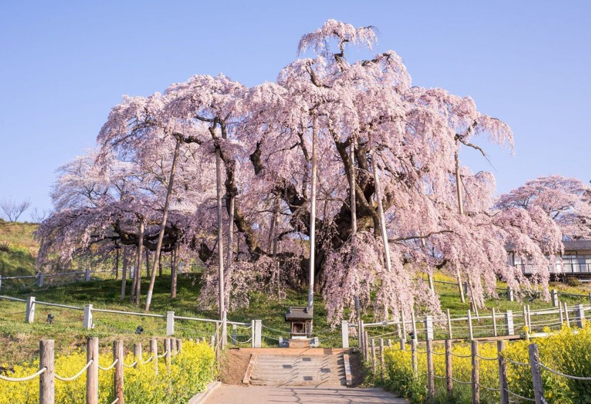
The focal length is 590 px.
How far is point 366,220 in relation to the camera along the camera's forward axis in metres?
29.9

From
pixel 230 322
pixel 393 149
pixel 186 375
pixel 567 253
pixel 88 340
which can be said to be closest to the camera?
pixel 88 340

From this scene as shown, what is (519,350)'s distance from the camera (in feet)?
30.7

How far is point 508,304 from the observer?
32.8 m

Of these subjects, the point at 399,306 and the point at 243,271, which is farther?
the point at 243,271

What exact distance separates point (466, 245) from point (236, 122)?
1237cm

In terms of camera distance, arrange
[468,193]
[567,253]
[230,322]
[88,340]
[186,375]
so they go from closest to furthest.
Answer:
[88,340] < [186,375] < [230,322] < [468,193] < [567,253]

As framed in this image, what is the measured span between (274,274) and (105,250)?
13421mm

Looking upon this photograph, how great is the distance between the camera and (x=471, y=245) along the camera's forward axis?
26922 mm

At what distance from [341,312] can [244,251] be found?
34.4ft

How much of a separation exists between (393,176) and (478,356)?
19.1m

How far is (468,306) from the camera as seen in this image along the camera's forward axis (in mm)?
32156

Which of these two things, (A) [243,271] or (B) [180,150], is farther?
(B) [180,150]

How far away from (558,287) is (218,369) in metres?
31.4

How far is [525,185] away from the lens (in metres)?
55.3

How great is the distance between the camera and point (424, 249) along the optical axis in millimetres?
28859

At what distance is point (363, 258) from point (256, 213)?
9466 mm

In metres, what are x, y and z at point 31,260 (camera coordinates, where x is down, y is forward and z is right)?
(4.80, 48.94, -21.80)

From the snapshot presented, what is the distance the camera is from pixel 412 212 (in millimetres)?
28625

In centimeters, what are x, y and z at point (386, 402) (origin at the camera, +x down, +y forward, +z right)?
(442, 1309, 201)

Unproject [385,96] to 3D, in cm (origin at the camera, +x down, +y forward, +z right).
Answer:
(-458, 2573, 389)

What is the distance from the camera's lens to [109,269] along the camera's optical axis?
49.0m

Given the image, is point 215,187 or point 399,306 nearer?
point 399,306
